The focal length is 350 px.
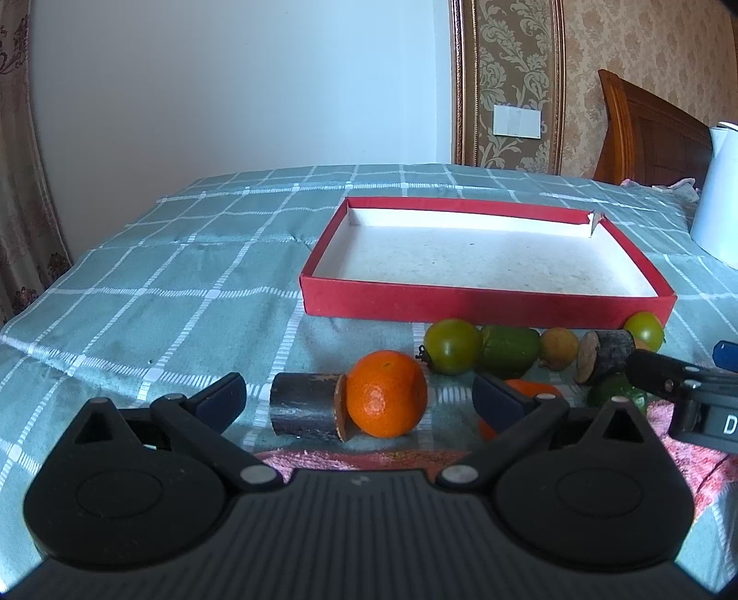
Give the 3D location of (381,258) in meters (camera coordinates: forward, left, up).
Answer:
(0.329, -0.021, 0.031)

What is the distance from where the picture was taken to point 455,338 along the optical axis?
0.188 meters

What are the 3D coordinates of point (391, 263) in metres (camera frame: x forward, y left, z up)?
(0.321, -0.030, 0.026)

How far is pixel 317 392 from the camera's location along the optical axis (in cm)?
15.5

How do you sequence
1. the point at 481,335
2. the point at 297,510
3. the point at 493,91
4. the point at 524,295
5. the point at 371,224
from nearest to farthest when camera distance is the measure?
the point at 297,510
the point at 481,335
the point at 524,295
the point at 371,224
the point at 493,91

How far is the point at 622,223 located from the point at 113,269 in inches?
29.03

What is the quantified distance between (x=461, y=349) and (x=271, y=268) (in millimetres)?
205

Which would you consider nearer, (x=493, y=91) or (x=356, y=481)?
(x=356, y=481)

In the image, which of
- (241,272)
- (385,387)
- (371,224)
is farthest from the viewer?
(371,224)

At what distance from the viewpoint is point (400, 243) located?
0.357 meters

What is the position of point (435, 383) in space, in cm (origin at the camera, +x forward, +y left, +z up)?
(19.5, -4.5, -5.4)

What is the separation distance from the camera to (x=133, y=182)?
814 millimetres

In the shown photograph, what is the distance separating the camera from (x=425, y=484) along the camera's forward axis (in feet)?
0.192

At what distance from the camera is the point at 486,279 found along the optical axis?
292 mm

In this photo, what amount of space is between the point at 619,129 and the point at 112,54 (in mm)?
1611

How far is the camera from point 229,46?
2.259 ft

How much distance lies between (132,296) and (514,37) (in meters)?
1.071

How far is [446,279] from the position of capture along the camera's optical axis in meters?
0.293

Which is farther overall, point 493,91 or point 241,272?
point 493,91

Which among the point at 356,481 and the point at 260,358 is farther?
the point at 260,358

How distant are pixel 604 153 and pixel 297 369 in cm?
129.8

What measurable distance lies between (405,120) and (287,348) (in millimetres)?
854

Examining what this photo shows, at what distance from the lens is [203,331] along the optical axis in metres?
0.248
